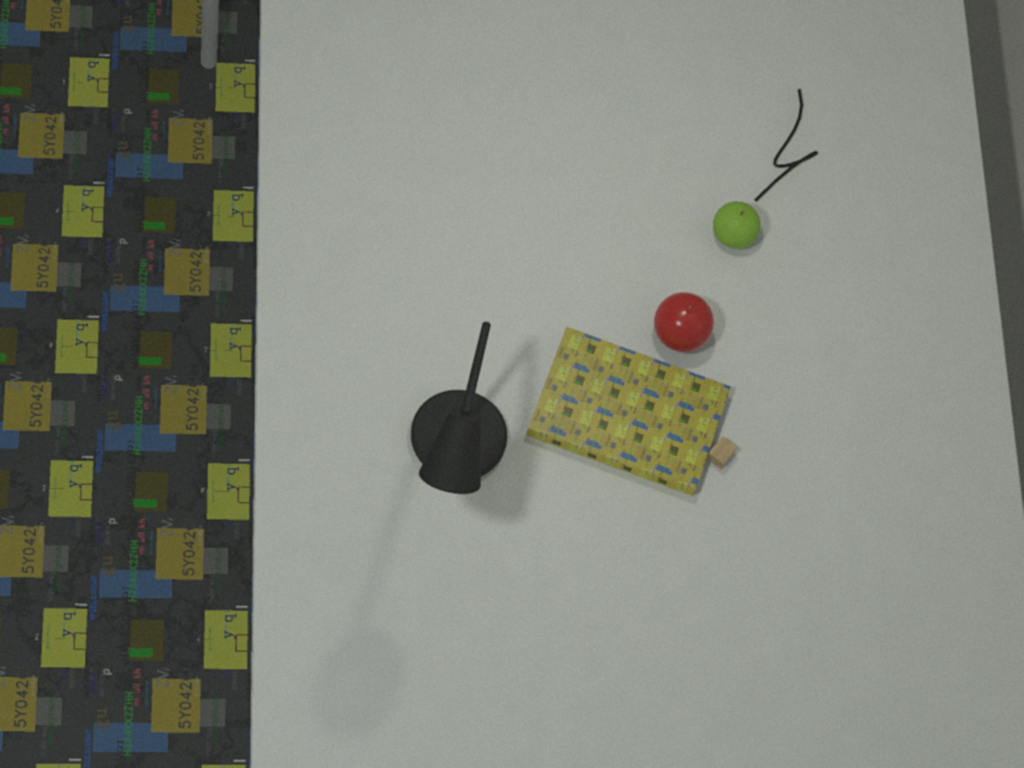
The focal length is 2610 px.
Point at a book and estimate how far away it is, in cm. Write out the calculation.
Location: (628, 411)
Edges: (546, 380), (711, 441)
Size in the image = sqrt((711 - 546)^2 + (441 - 380)^2) = 176 px
Physical size: about 23.9 cm
Distance = focal length * physical size / size in the image = 2610 * 23.9 / 176 = 354.4 cm
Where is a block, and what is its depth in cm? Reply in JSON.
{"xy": [721, 452], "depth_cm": 354.7}
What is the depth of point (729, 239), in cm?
366.1
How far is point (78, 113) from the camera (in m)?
4.58
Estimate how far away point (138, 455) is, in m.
4.33
